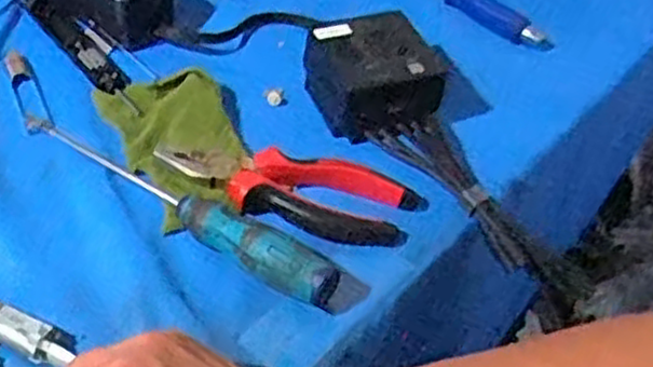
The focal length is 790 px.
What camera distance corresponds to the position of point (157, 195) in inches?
19.15

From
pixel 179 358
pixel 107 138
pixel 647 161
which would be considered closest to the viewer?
pixel 179 358

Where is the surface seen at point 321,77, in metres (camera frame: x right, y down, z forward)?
(-0.005, -0.074, 0.560)

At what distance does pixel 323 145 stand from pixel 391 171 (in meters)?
0.05

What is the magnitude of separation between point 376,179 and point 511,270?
98 millimetres

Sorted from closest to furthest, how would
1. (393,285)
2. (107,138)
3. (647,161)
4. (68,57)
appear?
(393,285) < (107,138) < (68,57) < (647,161)

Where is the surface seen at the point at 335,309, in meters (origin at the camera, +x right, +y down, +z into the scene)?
(0.005, 0.072, 0.456)

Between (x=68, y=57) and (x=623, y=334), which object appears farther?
(x=68, y=57)

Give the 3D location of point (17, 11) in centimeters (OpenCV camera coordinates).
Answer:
(-24.5, -13.7, 61.1)

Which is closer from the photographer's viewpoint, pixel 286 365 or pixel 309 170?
pixel 286 365

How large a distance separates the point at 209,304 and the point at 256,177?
0.291 ft

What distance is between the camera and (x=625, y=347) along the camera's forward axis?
36.3cm

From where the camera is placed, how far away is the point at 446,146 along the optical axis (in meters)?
0.54

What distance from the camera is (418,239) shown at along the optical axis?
0.49 m

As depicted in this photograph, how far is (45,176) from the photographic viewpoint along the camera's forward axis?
49.8cm

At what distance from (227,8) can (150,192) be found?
0.22 m

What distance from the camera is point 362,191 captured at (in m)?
0.51

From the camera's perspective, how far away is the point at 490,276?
48.4cm

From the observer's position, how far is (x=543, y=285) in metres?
0.49

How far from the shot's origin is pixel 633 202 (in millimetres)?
1020

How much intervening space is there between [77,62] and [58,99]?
40mm

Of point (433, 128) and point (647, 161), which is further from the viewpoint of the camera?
point (647, 161)
